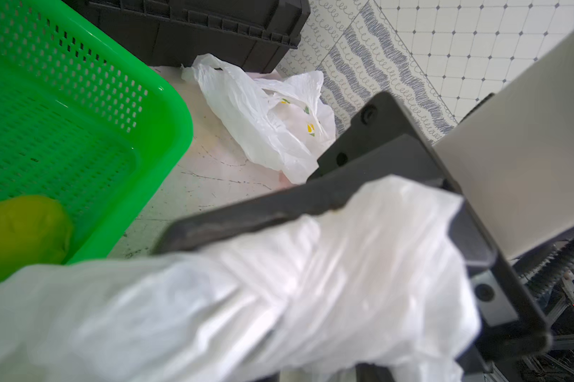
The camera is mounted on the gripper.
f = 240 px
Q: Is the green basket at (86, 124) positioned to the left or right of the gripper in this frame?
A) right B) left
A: B) left
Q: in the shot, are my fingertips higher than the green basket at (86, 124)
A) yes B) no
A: B) no
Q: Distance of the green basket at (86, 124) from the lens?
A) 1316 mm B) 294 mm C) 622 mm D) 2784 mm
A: B) 294 mm
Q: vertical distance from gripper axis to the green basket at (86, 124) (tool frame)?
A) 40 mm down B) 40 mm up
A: B) 40 mm up
